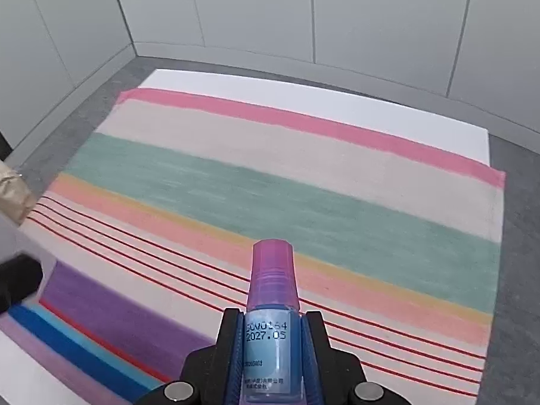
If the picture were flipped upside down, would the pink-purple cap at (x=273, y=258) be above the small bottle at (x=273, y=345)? No
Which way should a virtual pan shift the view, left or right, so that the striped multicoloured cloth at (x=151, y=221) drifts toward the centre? Left
